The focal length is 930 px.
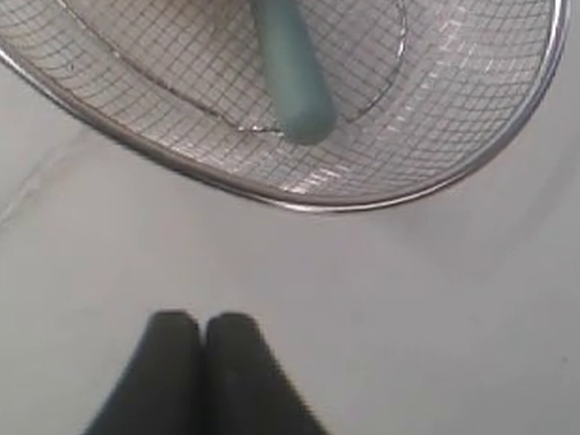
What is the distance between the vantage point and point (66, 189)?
1.255 feet

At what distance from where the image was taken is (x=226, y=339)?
0.364 feet

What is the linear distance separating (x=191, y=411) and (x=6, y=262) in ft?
0.97

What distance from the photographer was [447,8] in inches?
16.09

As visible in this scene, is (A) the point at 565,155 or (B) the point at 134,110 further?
(A) the point at 565,155

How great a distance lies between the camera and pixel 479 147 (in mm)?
352

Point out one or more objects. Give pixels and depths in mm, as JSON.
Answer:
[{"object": "peeler", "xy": [283, 31], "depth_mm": 386}]

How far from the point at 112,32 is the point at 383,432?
20.1cm

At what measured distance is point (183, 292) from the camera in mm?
383

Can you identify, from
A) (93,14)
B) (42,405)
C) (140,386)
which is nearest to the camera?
(140,386)

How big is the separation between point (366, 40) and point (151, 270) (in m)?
0.14

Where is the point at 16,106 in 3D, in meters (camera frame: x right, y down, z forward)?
(-0.117, -0.047, 0.385)

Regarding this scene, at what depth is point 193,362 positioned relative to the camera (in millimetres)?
103

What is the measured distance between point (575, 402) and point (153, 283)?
0.18 m

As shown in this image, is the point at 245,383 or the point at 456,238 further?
the point at 456,238

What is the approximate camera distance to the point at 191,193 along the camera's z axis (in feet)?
1.29

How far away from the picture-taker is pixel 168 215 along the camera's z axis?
38.8 centimetres

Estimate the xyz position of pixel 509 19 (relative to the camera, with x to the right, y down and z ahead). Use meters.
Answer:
(0.087, -0.079, 0.378)
